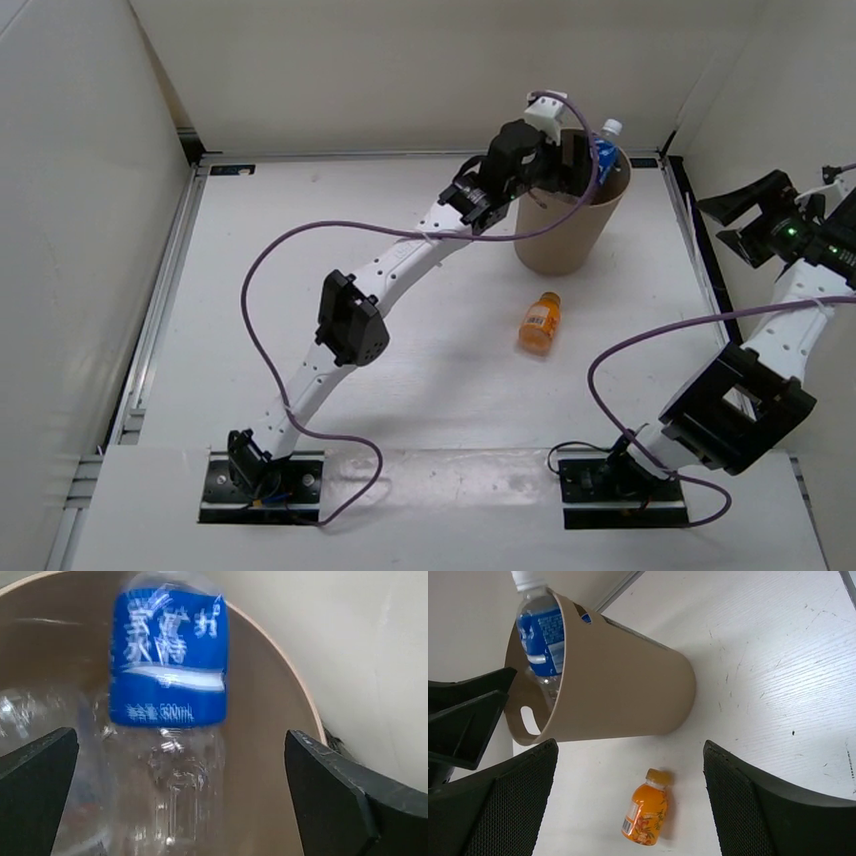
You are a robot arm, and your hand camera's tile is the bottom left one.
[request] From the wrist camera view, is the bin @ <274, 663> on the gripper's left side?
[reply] Nope
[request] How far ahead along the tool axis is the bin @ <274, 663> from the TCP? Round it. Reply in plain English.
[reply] The forward distance from the fingertips along the approach axis to the bin @ <274, 663> is 8 cm.
